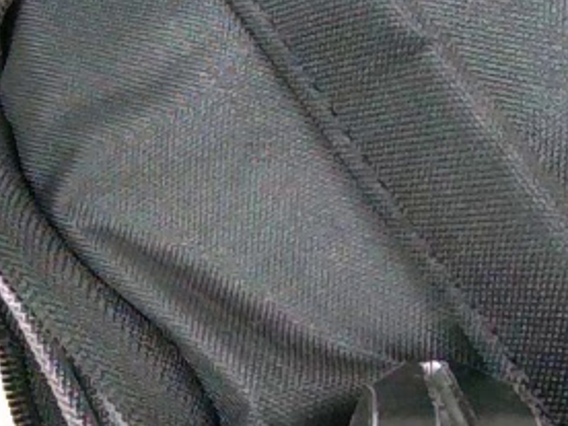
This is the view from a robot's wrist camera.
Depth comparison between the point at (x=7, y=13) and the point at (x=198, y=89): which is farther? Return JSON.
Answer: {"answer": "point at (x=7, y=13)"}
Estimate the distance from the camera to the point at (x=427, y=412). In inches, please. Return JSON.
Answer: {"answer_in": 2.9}
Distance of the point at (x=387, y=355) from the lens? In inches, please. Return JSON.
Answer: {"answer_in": 3.8}
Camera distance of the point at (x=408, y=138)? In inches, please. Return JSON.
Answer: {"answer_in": 4.2}
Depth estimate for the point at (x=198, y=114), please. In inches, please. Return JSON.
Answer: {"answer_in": 4.8}
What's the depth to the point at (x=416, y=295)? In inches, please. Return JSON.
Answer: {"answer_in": 3.9}
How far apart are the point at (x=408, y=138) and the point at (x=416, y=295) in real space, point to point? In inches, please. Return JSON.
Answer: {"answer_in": 0.8}
